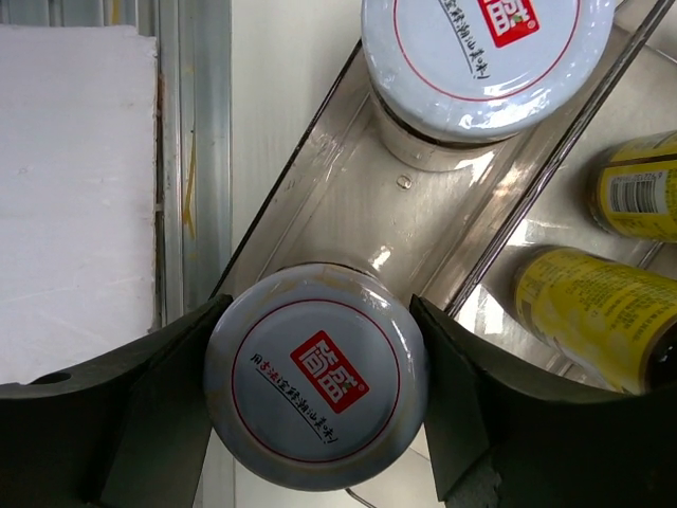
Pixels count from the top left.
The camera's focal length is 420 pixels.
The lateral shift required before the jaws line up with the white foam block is 133 millimeters left.
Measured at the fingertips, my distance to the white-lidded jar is 49 millimeters.
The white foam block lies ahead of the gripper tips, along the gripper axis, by 82 millimeters.
